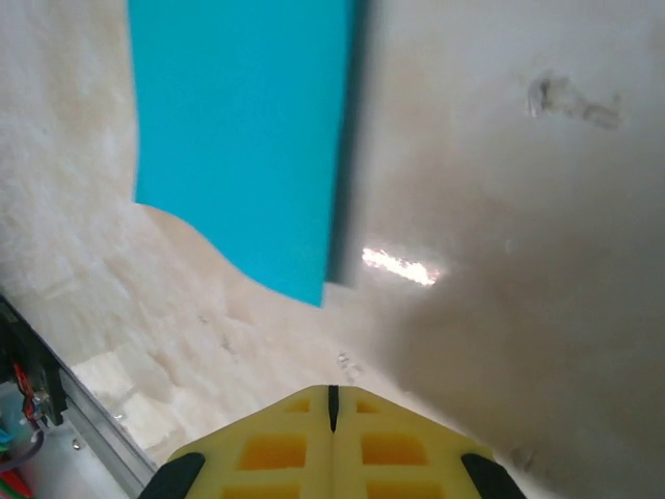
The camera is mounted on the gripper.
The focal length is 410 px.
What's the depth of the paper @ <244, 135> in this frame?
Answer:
4.3in.
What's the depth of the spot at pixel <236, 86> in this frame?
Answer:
4.2in.
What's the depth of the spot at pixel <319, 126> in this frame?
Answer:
3.7in.
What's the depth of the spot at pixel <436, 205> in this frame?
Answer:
3.2in.
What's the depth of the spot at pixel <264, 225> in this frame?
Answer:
4.5in.
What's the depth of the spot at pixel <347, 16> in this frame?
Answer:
3.2in.
